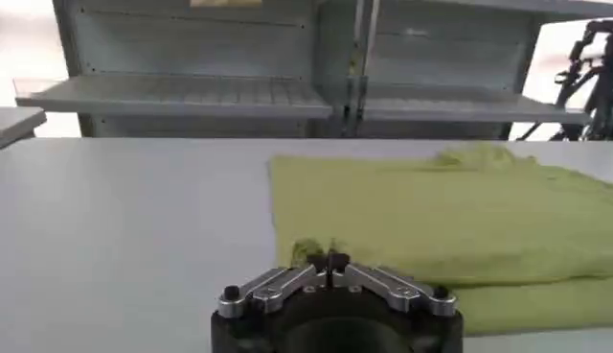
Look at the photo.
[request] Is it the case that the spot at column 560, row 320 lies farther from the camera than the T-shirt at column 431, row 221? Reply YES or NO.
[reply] NO
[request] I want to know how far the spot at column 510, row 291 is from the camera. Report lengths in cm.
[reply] ~27.1 centimeters
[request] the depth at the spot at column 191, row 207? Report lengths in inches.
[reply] ~13.9 inches
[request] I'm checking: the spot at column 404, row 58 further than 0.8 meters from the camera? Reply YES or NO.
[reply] YES
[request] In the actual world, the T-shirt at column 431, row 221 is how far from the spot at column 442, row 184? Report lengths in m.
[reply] ~0.104 meters
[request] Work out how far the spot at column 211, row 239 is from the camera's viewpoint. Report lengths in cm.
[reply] ~30.8 centimeters
